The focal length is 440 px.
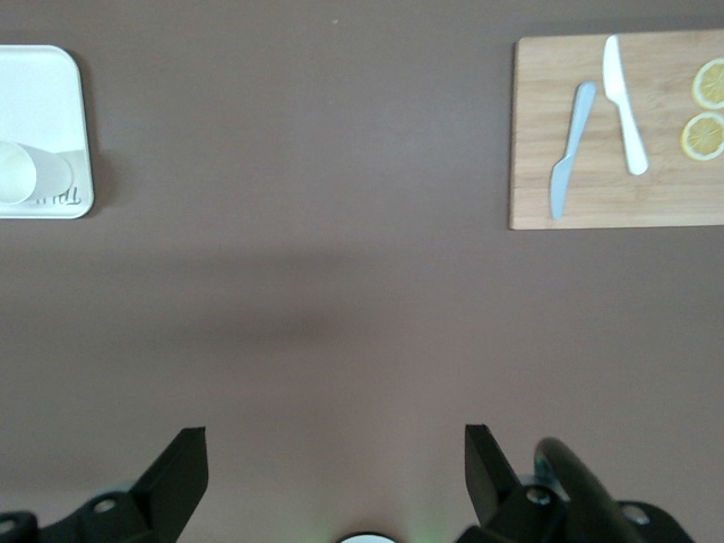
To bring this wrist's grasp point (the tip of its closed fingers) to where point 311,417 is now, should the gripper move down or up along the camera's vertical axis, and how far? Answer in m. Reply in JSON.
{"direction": "down", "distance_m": 0.158}

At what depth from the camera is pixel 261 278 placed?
2.031 ft

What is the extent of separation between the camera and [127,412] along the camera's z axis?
663 mm

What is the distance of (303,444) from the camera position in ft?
2.19

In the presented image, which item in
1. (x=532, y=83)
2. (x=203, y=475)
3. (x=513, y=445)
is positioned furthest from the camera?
(x=513, y=445)

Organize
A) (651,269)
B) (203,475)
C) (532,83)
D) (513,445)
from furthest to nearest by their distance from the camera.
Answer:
(513,445)
(651,269)
(532,83)
(203,475)

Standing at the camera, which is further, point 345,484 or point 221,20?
point 345,484

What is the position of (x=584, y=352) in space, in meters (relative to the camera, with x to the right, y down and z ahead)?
(0.318, 0.114, 0.630)

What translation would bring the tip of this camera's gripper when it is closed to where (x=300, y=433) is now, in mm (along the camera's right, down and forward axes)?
(-87, 184, 500)

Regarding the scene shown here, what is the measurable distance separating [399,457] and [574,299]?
34.8 centimetres

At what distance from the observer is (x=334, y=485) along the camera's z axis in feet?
2.23

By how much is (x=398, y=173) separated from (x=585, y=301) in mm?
319

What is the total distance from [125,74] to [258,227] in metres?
0.26

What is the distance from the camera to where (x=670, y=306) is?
2.013 feet

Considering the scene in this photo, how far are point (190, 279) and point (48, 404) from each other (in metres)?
0.31

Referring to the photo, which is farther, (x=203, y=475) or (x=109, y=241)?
(x=109, y=241)

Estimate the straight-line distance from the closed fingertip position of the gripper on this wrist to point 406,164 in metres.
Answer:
0.47

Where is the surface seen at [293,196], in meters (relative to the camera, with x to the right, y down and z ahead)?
(-0.097, -0.105, 0.596)

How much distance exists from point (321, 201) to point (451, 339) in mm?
269

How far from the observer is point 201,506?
0.69 meters

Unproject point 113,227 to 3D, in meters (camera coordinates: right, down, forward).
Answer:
(-0.352, -0.064, 0.609)

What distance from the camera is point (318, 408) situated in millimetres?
655

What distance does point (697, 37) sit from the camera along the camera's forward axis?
53.6cm

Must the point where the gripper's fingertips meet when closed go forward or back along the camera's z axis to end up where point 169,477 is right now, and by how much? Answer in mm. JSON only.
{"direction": "back", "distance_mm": 43}

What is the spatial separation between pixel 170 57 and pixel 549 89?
0.49 metres

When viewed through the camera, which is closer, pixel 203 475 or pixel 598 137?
pixel 203 475

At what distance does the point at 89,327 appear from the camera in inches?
25.11
